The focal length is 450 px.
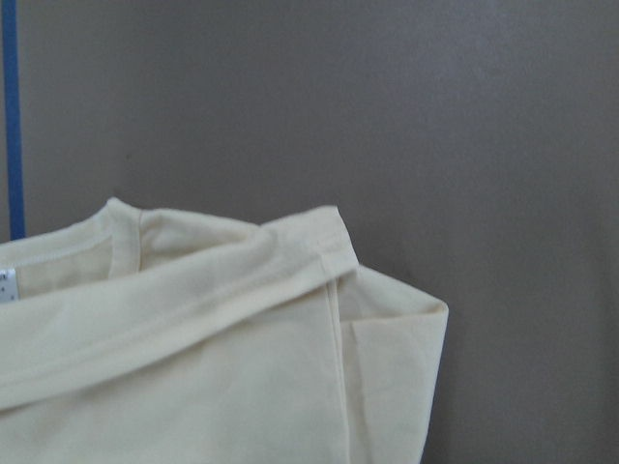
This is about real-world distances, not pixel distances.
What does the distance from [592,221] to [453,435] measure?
12.2cm

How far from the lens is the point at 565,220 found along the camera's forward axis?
212 mm

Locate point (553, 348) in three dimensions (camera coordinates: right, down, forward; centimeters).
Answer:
(11.4, 5.6, 21.0)

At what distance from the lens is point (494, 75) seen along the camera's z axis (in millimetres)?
221

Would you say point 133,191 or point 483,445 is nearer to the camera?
point 483,445

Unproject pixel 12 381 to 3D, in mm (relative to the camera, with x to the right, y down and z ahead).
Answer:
(-152, 77, 227)

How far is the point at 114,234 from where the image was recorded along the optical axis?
252mm

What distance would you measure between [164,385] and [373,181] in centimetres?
14.7

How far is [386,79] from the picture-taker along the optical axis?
23.1 cm

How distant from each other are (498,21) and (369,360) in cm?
17.9

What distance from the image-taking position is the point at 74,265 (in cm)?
25.6

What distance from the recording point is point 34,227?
263 millimetres

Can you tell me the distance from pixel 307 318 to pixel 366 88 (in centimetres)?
12.2

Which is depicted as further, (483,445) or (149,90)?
(149,90)

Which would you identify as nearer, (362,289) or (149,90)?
(362,289)

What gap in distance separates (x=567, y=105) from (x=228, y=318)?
0.193 metres

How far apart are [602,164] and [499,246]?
6.0cm

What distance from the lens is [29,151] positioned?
267mm

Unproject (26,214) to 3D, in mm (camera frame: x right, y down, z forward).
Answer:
(-169, -10, 265)

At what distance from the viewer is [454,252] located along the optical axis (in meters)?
0.221

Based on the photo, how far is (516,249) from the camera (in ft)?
0.707
